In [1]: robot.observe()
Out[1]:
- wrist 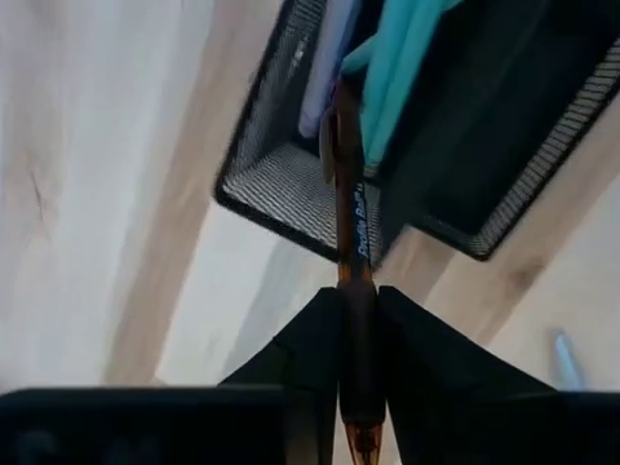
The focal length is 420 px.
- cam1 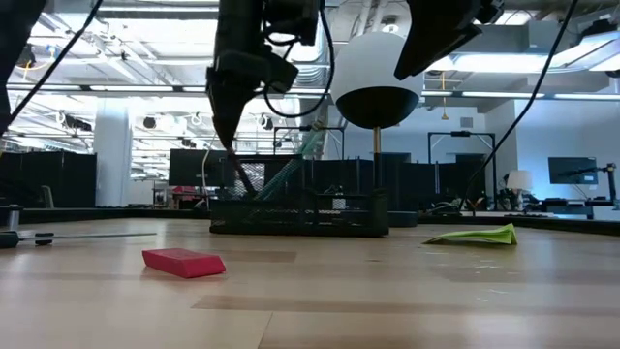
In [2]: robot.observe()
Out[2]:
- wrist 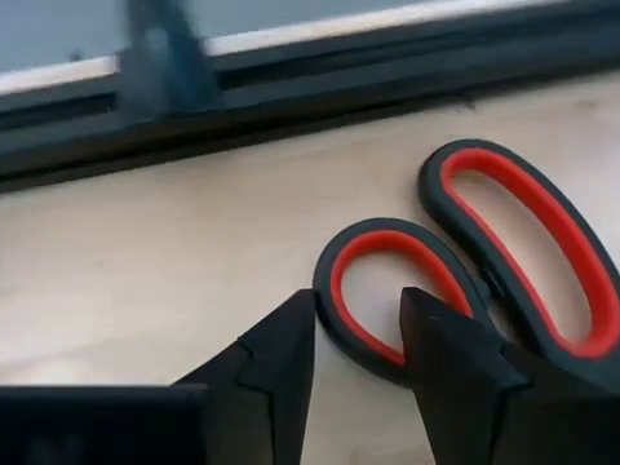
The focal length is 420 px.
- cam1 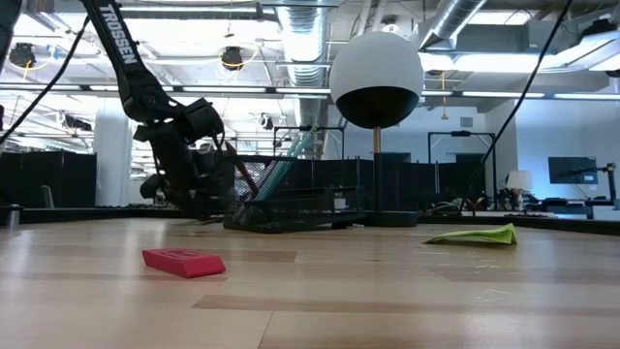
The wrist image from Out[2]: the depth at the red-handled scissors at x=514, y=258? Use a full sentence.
The red-handled scissors at x=514, y=258 has a depth from the camera of 108 millimeters.
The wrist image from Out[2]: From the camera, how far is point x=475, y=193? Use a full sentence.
The range from the camera to point x=475, y=193 is 116 millimeters.
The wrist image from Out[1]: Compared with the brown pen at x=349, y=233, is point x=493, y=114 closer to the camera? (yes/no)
No
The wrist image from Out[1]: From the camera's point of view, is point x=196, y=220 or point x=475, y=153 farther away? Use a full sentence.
Ranking point x=475, y=153 and point x=196, y=220 by depth, the farther comes out as point x=196, y=220.
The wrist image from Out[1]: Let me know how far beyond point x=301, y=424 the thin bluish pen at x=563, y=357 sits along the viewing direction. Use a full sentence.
From the viewpoint, the thin bluish pen at x=563, y=357 is farther than point x=301, y=424 by approximately 184 millimeters.
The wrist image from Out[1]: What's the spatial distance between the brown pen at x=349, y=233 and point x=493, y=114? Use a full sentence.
The brown pen at x=349, y=233 and point x=493, y=114 are 121 millimeters apart.
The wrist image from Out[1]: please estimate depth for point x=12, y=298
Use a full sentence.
Looking through the camera, point x=12, y=298 is about 294 millimeters away.
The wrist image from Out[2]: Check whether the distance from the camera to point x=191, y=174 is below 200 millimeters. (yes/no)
Yes
